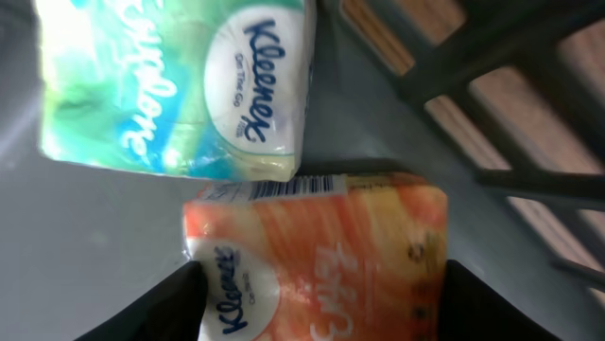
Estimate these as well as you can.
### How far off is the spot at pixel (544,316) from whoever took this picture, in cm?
10 cm

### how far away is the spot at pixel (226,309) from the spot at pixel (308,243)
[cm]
3 cm

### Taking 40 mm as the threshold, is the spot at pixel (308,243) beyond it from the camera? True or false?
True

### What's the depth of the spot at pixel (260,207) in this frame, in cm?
8 cm

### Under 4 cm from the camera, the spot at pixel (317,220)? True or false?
False

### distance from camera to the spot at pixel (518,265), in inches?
4 in

